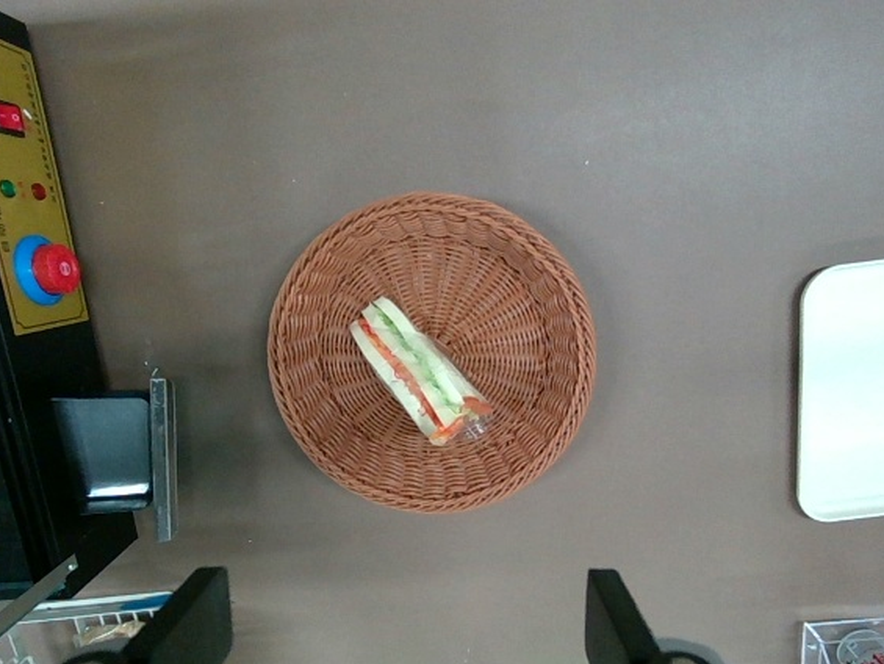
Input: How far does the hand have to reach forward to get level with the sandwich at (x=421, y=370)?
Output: 13.7 in
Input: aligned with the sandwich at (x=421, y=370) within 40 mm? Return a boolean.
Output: true
